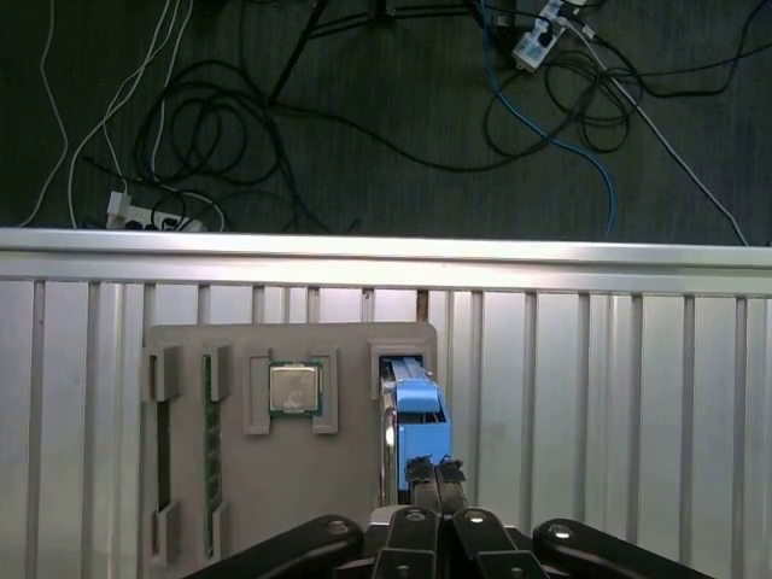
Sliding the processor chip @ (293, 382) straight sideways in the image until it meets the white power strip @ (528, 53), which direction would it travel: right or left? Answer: Right.
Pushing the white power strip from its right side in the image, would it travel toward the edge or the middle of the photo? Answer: The middle.
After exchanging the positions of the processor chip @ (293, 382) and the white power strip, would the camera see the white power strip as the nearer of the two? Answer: Yes.
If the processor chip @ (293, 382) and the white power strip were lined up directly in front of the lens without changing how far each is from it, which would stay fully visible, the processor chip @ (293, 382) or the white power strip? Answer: The processor chip.
